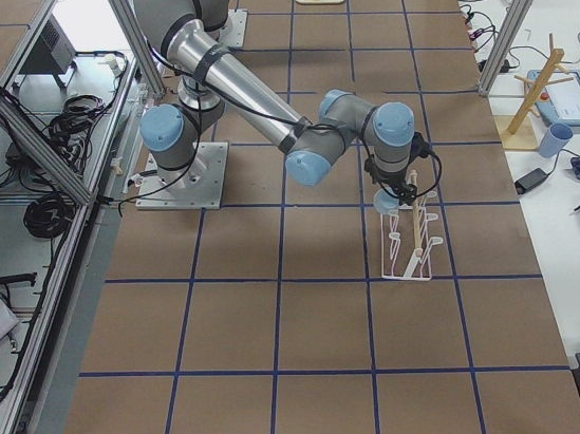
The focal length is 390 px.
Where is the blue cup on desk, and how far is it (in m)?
(558, 135), 1.301 m
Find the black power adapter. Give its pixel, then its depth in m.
(529, 181), 1.285 m
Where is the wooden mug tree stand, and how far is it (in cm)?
(521, 130), 140.1 cm
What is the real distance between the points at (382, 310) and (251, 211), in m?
0.480
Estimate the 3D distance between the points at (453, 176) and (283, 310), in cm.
67.1
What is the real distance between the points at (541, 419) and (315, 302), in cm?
58.7
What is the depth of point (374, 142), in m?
0.769
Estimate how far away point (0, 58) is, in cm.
146.8
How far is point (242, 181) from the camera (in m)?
1.226
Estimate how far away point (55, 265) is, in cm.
178.6
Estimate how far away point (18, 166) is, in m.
2.031
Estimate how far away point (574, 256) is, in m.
1.175
